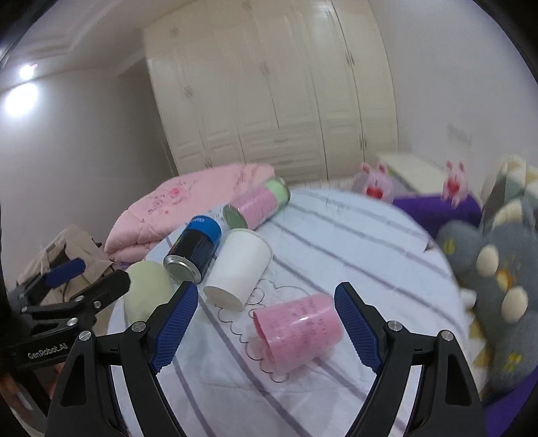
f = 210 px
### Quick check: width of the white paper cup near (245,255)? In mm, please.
about 58 mm

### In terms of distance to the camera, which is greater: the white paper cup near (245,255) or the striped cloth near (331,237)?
the striped cloth

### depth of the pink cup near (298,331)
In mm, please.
about 152 mm

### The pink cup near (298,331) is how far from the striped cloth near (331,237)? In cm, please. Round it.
about 20 cm

